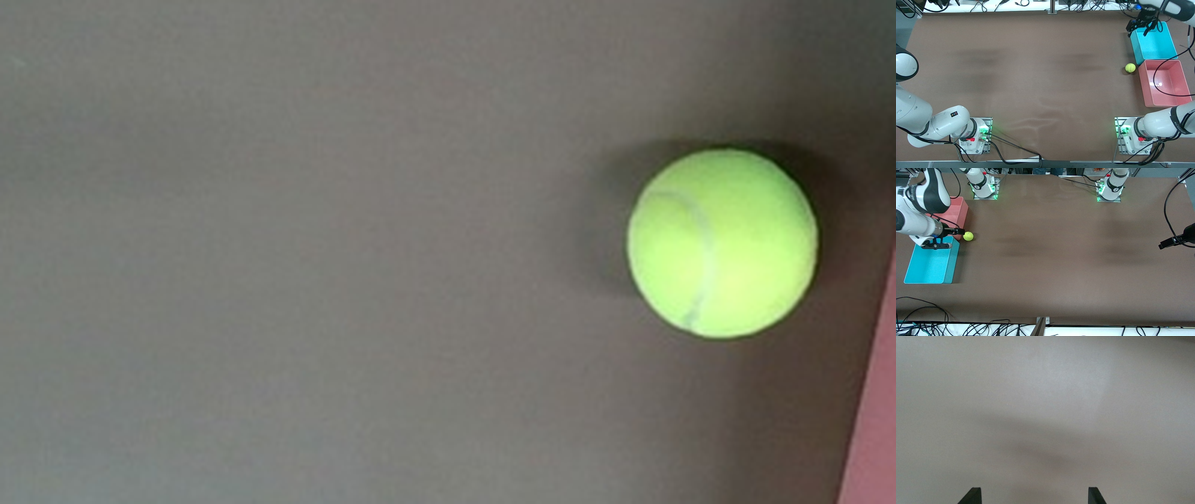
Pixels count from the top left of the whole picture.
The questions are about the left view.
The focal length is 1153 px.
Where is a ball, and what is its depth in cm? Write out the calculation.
Pixel: (722, 244)
Edges: (627, 244), (817, 244)
Span in the image = 817 - 627 = 190 px
True span ≈ 6.6 cm
Depth = focal length · true span / span in the image = 1153 · 6.6 / 190 = 40.1 cm
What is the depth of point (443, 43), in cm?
40.1
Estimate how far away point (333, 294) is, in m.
0.444
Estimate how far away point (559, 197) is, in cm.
42.9
